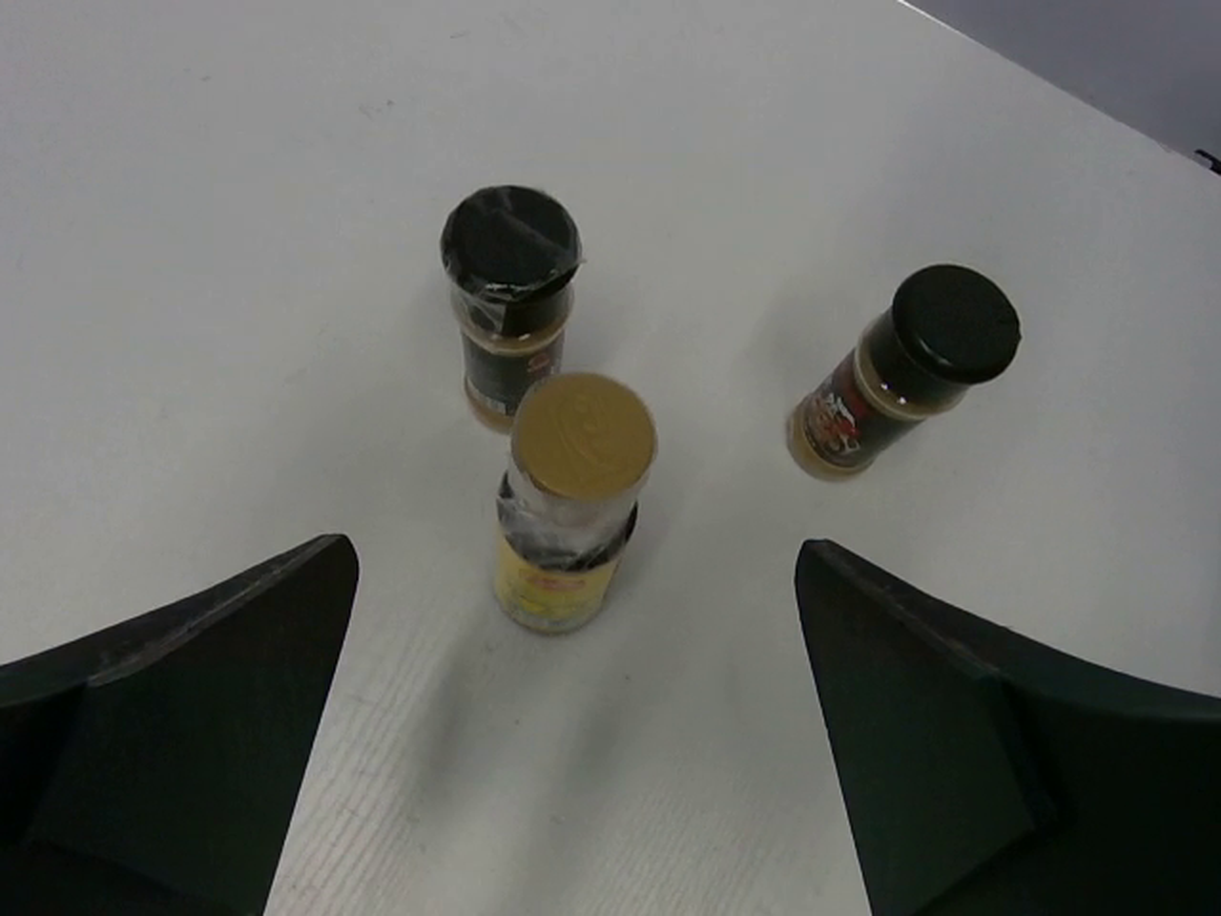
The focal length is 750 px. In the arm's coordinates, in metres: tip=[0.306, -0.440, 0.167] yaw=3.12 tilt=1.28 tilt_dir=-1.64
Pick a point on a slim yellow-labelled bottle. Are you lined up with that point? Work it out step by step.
Slim yellow-labelled bottle: at (569, 516)
Spot straight below the gripper: (537, 660)
Gap right in the image ≈ -0.001 m
Gap up in the image ≈ 0.008 m
Image right, in the arm's axes = (cos(yaw), sin(yaw)) = (cos(3.12), sin(3.12)) = (-1.000, 0.022)
Image up, in the arm's axes = (-sin(yaw), cos(yaw)) = (-0.022, -1.000)
Move = gap right * image right + gap up * image up = -0.001 * (-1.000, 0.022) + 0.008 * (-0.022, -1.000) = (0.001, -0.008) m
Target = tip + move = (0.306, -0.440) + (0.001, -0.008) = (0.307, -0.448) m
Distance to move = sqrt(0.001^2 + (-0.008)^2) = 0.008 m
Lined up (within 0.02 m)? 0.008 < 0.02, so yes
